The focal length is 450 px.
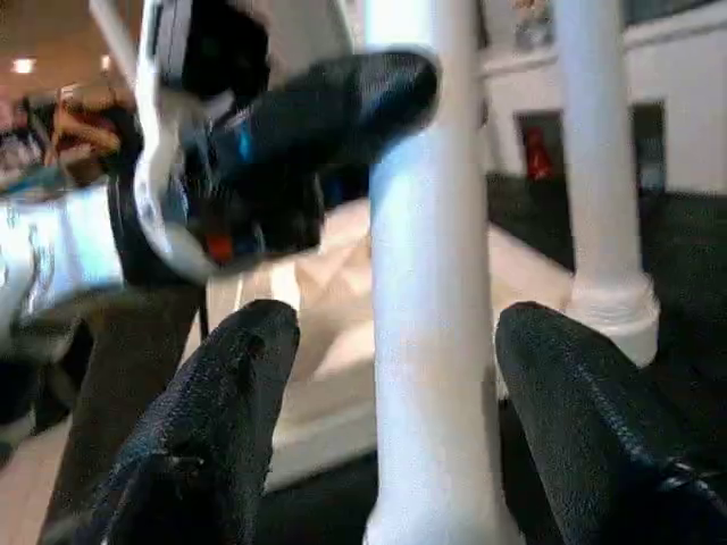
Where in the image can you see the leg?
[426, 342]

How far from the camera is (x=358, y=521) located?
280 mm

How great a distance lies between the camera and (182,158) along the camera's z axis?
6.62 inches
